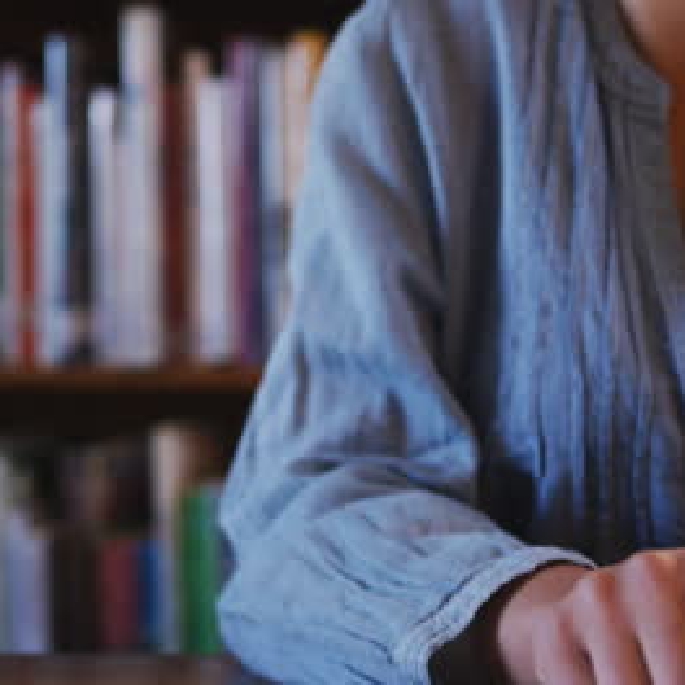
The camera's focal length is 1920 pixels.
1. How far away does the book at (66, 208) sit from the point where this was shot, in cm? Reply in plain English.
From the viewpoint of this photo, the book at (66, 208) is 143.7 centimetres away.
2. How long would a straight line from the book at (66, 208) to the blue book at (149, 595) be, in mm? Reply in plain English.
The blue book at (149, 595) lies at a distance from the book at (66, 208) of about 300 millimetres.
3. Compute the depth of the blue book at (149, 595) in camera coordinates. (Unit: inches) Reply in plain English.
The estimated depth of the blue book at (149, 595) from the camera is 57.7 inches.
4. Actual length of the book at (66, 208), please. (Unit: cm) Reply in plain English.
The longest side of the book at (66, 208) is approximately 24.5 centimetres.
